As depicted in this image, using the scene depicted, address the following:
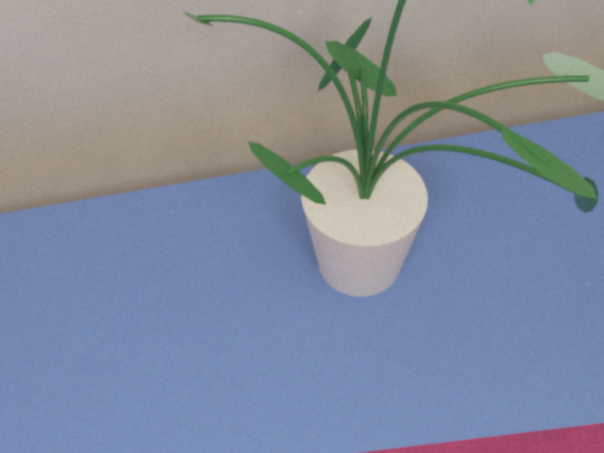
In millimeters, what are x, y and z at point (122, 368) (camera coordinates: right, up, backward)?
(-123, -97, -703)

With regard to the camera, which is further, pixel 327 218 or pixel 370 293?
pixel 370 293

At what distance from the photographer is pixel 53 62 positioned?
2.516ft

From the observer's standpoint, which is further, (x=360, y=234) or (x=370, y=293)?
(x=370, y=293)

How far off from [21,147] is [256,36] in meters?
0.210

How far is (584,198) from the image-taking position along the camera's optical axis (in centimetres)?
56.0

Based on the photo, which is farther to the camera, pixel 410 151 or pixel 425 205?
pixel 425 205

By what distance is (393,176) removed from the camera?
709mm

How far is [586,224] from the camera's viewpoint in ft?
2.561

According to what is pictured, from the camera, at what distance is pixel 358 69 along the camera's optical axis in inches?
26.50

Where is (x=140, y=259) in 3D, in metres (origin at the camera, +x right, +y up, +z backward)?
(-0.119, -0.024, -0.760)

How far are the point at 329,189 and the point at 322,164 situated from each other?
0.023m

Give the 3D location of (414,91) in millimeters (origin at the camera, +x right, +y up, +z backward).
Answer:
(96, 116, -878)

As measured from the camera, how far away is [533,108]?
93.1cm

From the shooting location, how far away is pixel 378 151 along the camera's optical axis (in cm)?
64.7

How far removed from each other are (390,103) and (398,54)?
0.056 m

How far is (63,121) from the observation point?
2.673ft

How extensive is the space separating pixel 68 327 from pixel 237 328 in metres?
0.119

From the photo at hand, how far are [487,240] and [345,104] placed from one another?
0.203 meters

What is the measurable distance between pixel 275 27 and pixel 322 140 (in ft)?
1.093

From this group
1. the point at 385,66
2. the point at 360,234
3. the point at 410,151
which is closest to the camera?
the point at 385,66

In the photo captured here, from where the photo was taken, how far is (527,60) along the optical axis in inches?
34.67

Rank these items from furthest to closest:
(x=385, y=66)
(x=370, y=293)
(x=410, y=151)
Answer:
(x=370, y=293), (x=410, y=151), (x=385, y=66)
